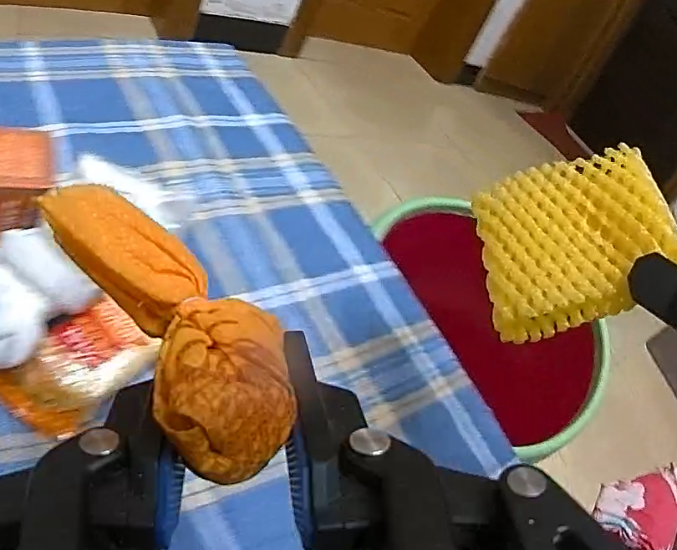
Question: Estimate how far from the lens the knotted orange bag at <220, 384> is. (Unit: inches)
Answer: 3 in

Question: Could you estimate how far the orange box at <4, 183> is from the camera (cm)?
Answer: 19 cm

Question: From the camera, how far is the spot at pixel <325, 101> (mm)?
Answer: 1664 mm

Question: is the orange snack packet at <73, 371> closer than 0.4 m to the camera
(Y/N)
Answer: Y

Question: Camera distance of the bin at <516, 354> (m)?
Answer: 0.52 m

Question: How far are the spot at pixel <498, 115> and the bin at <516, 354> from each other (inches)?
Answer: 84 in

